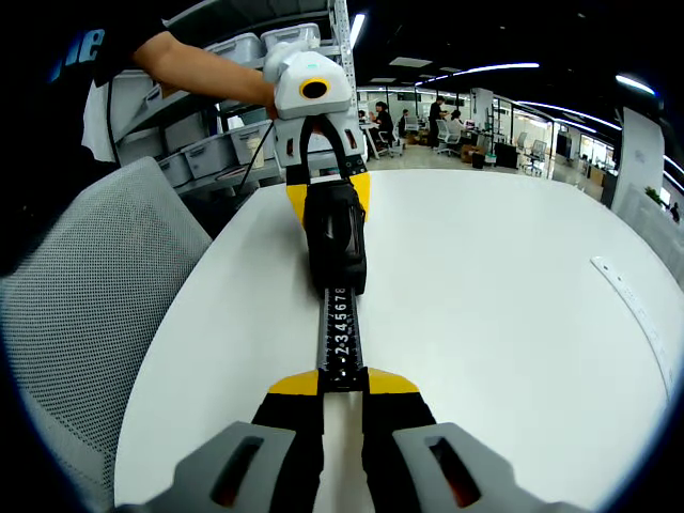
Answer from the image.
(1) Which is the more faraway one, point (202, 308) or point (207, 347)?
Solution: point (202, 308)
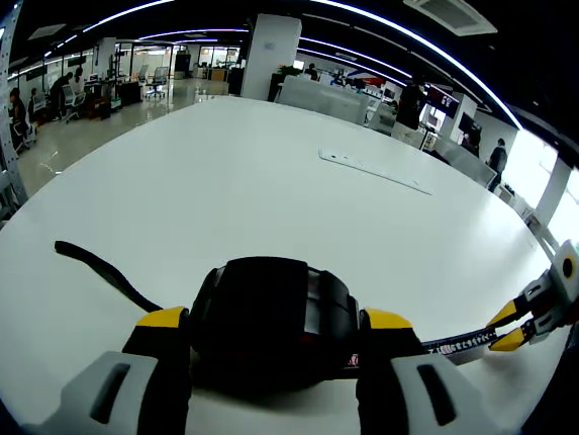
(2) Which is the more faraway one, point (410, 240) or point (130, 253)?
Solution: point (410, 240)
